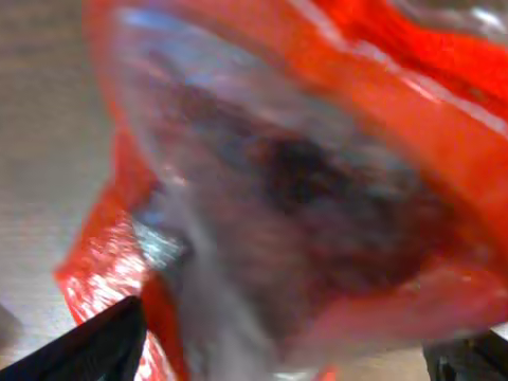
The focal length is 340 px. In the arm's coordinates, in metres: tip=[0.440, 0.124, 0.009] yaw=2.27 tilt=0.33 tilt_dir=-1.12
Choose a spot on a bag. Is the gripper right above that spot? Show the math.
Bag: at (369, 159)
Spot straight below the gripper: (299, 277)
Gap right in the image ≈ 0.019 m
Gap up in the image ≈ 0.040 m
Image right, in the arm's axes = (cos(yaw), sin(yaw)) = (cos(2.27), sin(2.27)) = (-0.644, 0.765)
Image up, in the arm's axes = (-sin(yaw), cos(yaw)) = (-0.765, -0.644)
Move = gap right × image right + gap up × image up = 0.019 × (-0.644, 0.765) + 0.040 × (-0.765, -0.644) = (-0.043, -0.011) m
New position = tip + move = (0.440, 0.124) + (-0.043, -0.011) = (0.397, 0.113) m
Distance to move = √((-0.043)² + (-0.011)²) = 0.044 m
Lined up (within 0.02 m)? 0.044 ≥ 0.02, so no
